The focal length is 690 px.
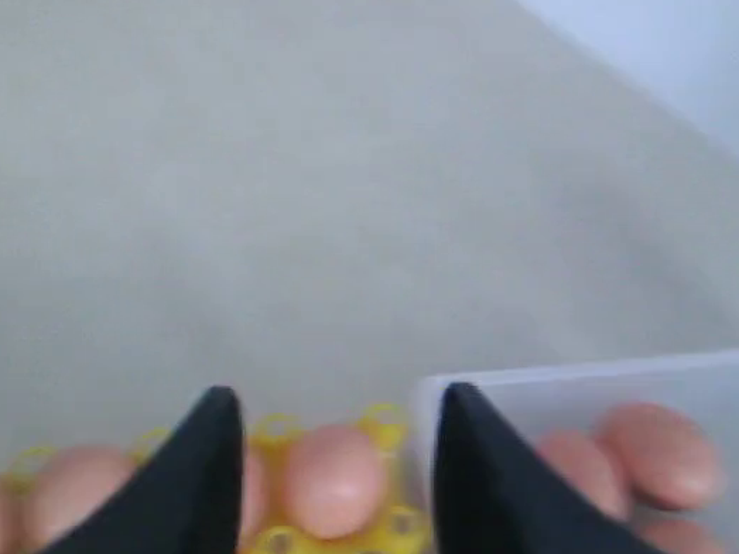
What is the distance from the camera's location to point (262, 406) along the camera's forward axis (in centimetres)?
36.0

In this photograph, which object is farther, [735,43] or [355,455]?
[735,43]

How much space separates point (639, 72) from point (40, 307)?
1.473 feet

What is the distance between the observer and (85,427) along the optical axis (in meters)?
0.341

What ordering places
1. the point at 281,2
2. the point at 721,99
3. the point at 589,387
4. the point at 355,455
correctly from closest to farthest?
the point at 355,455 → the point at 589,387 → the point at 721,99 → the point at 281,2

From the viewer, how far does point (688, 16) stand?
48.5cm

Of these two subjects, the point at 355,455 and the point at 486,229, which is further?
the point at 486,229

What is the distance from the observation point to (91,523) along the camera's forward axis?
3.04 inches

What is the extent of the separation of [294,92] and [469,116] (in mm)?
132

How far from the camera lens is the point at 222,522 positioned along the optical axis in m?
0.100

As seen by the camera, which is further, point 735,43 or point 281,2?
point 281,2

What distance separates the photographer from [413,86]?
1.745 feet

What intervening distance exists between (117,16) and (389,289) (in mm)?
327

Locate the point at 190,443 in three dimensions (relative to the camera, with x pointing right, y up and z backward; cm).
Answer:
(-2.4, -2.3, -9.5)

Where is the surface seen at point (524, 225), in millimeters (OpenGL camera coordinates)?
(101, 34, -458)

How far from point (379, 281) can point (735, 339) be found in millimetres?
212

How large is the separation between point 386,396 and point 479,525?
0.927ft

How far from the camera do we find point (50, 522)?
0.251m

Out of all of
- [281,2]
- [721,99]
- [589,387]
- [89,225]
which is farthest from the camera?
[281,2]

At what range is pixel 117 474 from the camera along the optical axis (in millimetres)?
265

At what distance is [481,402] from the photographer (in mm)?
112

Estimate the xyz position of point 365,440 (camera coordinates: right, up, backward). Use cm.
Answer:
(-0.2, -6.8, -29.3)

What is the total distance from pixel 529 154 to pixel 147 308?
283 mm
